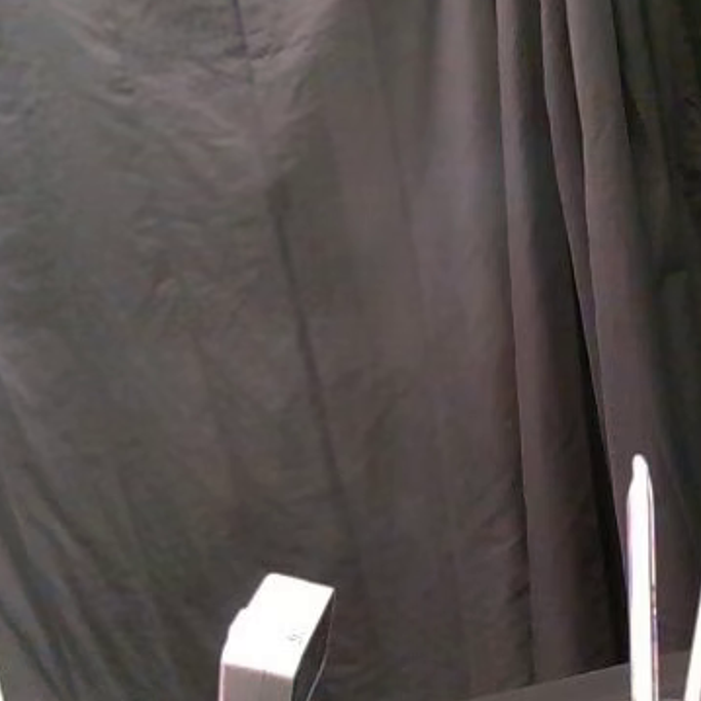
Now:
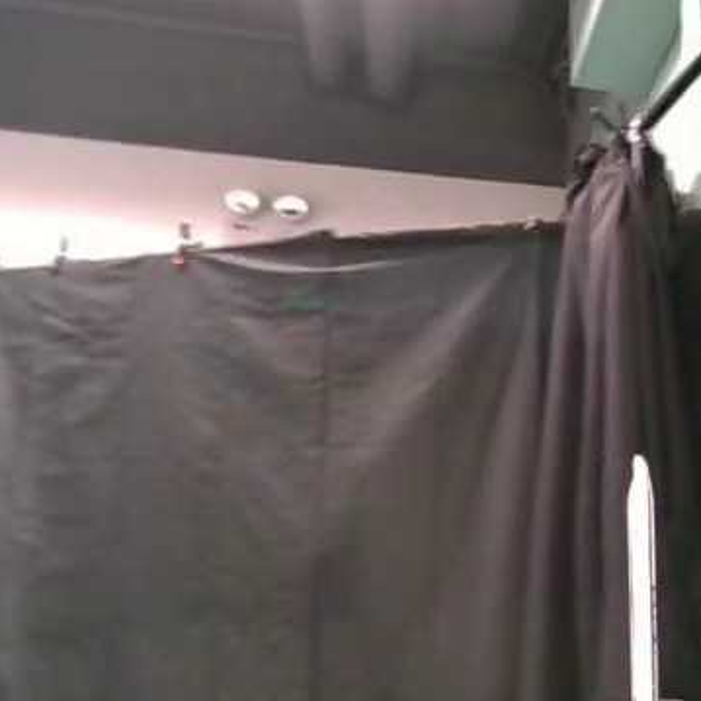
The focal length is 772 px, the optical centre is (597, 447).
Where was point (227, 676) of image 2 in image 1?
[210, 327]
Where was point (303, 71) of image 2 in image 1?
out of view
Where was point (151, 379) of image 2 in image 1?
[19, 1]
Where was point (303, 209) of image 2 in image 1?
out of view
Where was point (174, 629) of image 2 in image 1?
[142, 288]
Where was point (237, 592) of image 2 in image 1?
[195, 239]
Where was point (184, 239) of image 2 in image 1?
out of view
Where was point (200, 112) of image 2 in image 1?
out of view
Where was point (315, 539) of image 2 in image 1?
[263, 168]
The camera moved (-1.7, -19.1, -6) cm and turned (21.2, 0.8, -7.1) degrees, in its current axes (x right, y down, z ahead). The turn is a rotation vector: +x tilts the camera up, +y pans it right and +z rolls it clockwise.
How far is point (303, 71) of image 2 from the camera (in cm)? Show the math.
Match in image 1: out of view, so can't triangulate
Depth by eye ≈ 256.8 cm
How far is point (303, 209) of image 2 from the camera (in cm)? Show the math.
Match in image 1: out of view, so can't triangulate
Depth by eye ≈ 251.1 cm
